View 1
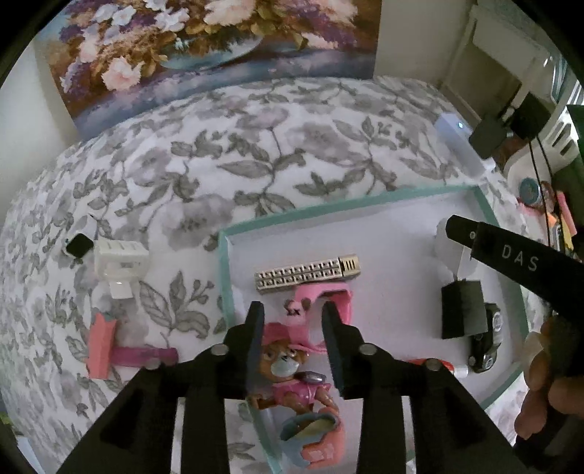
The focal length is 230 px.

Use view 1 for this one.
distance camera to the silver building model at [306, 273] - 163 mm.
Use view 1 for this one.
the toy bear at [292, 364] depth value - 126 mm.
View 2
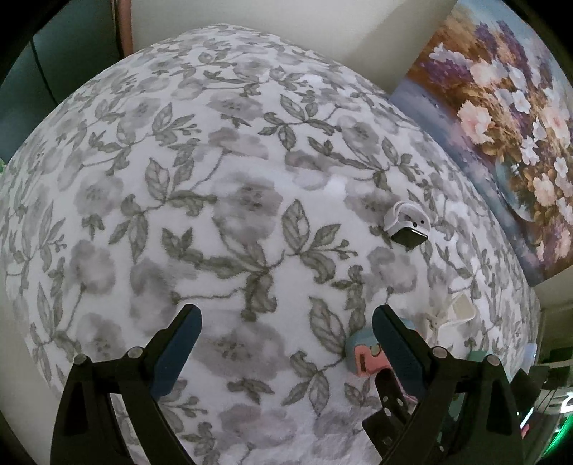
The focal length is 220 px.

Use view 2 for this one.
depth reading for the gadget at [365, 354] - 154 mm.
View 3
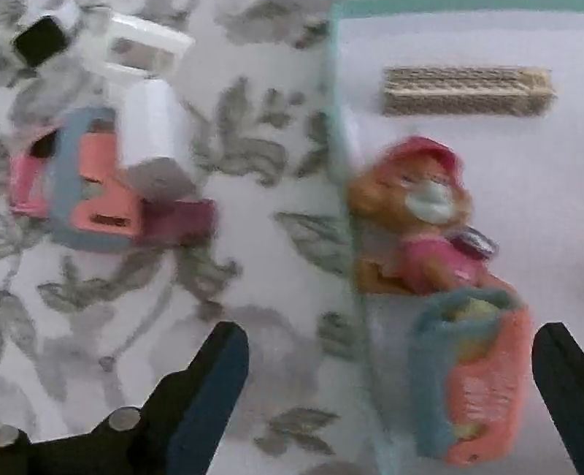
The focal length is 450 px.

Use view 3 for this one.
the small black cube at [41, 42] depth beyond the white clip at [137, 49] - 43 mm.
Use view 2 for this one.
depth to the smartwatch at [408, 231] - 193 mm.
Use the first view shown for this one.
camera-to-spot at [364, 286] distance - 179 mm.
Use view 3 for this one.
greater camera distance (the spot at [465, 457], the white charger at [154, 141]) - The white charger at [154, 141].
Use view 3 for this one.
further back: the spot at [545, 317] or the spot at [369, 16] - The spot at [369, 16].
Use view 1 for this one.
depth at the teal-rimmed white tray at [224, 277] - 158 mm.
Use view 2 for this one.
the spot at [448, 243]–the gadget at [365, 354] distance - 193 mm.
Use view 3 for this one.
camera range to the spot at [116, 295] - 207 mm.
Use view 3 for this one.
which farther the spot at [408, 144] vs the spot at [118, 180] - The spot at [118, 180].
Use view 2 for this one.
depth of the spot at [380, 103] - 301 mm.
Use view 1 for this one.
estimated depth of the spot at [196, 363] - 71 mm.
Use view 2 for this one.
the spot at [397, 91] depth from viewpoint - 291 mm.
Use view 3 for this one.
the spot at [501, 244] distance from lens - 178 mm.
